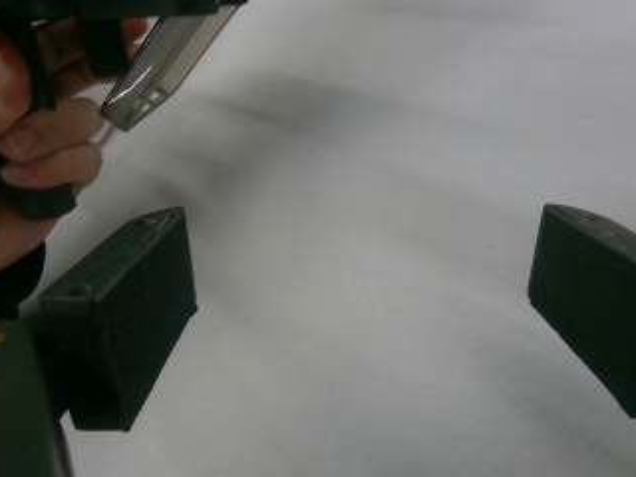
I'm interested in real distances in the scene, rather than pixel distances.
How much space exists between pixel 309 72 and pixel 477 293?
6.40 inches

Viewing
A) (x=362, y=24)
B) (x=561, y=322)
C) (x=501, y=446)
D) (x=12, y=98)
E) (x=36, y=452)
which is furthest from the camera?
(x=362, y=24)

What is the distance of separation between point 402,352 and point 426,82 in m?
0.13

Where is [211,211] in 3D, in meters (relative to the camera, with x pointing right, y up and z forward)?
(-0.060, 0.015, 0.246)

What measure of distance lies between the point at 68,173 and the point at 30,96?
0.04 metres

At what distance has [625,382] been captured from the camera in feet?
0.23

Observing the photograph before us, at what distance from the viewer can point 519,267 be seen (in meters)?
0.15

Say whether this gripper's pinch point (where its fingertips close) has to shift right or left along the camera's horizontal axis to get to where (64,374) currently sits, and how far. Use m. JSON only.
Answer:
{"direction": "left", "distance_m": 0.051}

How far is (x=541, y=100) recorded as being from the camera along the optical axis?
0.17 m

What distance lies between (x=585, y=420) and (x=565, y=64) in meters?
0.13

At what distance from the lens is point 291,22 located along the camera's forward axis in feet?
0.91

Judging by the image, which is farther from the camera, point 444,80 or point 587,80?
point 444,80

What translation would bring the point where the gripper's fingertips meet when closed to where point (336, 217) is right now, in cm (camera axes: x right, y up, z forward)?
(-0.3, 1.6, 8.7)

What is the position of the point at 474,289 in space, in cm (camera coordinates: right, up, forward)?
(5.7, -1.8, 15.5)

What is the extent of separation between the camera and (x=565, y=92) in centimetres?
16.5

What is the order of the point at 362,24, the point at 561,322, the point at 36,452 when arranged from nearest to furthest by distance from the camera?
the point at 36,452
the point at 561,322
the point at 362,24

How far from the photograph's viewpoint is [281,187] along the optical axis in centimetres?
22.5

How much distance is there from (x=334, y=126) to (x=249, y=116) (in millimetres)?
66

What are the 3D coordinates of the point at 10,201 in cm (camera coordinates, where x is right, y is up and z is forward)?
(-14.0, 1.7, 20.1)

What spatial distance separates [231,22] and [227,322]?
231mm

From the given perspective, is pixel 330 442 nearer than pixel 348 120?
Yes

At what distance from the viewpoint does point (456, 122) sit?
186 mm

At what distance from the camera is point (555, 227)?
0.281 feet

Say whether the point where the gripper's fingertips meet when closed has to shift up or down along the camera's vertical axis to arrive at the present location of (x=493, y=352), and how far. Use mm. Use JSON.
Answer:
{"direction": "down", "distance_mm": 32}

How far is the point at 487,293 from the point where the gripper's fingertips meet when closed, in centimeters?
6.4

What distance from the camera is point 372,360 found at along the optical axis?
16.4 cm

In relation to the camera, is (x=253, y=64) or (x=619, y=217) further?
(x=253, y=64)
